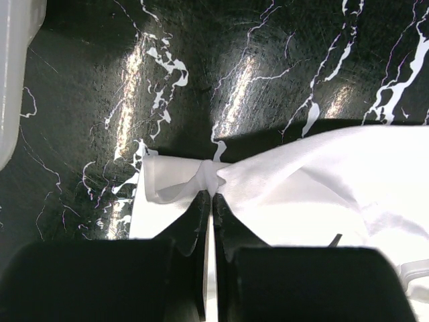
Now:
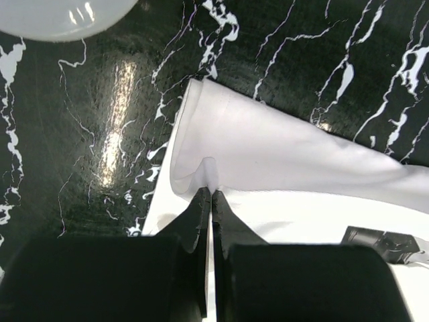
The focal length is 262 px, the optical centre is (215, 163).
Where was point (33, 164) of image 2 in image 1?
[7, 198]
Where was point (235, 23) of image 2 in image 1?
[184, 69]
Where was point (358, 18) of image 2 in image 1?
[323, 56]
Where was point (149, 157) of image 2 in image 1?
[114, 192]
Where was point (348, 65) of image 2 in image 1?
[313, 104]
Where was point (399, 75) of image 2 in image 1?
[373, 111]
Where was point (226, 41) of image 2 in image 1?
[176, 86]
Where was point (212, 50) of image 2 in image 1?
[162, 96]
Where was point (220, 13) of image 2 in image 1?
[167, 60]
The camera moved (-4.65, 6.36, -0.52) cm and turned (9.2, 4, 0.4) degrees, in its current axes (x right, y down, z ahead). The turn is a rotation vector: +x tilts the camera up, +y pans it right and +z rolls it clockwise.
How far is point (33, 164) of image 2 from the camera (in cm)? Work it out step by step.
Match in image 1: (7, 198)
Lens distortion: small
With the camera's turn undone = (7, 198) rotated by (-9.2, -4, -0.4) degrees = (-33, 248)
Parallax in y = 248 - 164 = 84 px
Pixels from centre = 248 - 163 = 85 px
Depth = (focal length × move down - pixels from centre × move ahead) / parallax = (262 × 6.36 - 85 × (-0.52)) / 84 = (1666.32 - (-44.2)) / 84 = 1710.52 / 84 = 20.4 cm
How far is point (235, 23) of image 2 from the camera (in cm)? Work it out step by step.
Match in image 1: (184, 69)
Lens distortion: small
With the camera's turn undone = (184, 69) rotated by (-9.2, -4, -0.4) degrees = (166, 114)
Parallax in y = 114 - 23 = 91 px
Pixels from centre = 114 - 163 = -49 px
Depth = (focal length × move down - pixels from centre × move ahead) / parallax = (262 × 6.36 - (-49) × (-0.52)) / 91 = (1666.32 - 25.48) / 91 = 1640.84 / 91 = 18.0 cm
